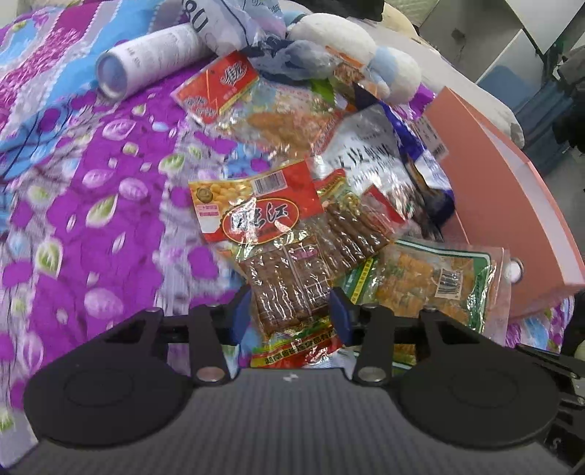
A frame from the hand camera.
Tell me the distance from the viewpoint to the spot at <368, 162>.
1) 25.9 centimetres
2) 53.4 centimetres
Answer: 1
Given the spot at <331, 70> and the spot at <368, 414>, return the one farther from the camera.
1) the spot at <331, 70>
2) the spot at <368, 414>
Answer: 1
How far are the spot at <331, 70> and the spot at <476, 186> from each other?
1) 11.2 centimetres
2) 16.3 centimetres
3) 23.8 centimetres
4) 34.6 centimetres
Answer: 3
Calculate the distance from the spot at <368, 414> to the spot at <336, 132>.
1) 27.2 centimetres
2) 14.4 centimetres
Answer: 1
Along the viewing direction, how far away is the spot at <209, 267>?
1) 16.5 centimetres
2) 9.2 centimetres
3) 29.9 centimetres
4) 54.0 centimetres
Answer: 1
